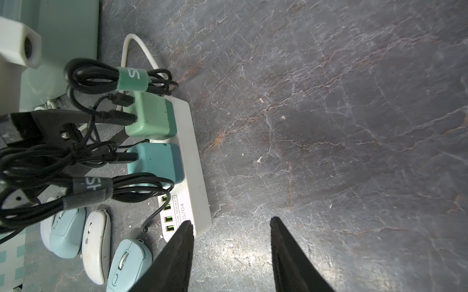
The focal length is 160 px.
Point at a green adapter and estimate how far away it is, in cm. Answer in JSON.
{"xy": [153, 126], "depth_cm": 15.8}
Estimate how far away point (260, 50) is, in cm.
18.5
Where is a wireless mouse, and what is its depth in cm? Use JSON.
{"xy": [96, 233], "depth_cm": 27.0}
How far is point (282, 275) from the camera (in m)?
0.077
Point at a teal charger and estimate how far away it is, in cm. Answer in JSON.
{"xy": [160, 159], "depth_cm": 15.6}
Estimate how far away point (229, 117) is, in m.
0.197
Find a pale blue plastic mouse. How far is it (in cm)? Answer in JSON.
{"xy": [65, 237], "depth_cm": 30.5}
